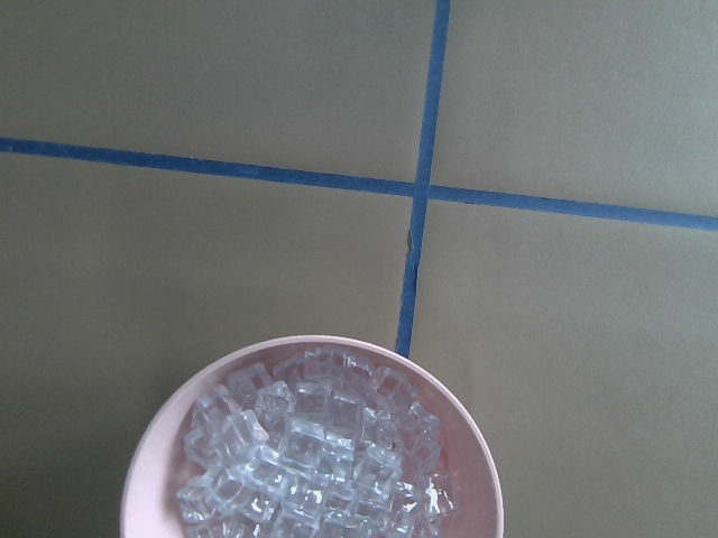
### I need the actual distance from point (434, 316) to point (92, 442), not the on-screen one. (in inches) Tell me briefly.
About 10 inches.

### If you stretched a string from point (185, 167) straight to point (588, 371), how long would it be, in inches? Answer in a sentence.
I get 13 inches.

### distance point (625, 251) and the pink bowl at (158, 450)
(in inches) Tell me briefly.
Straight line: 13 inches.

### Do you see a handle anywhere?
No.

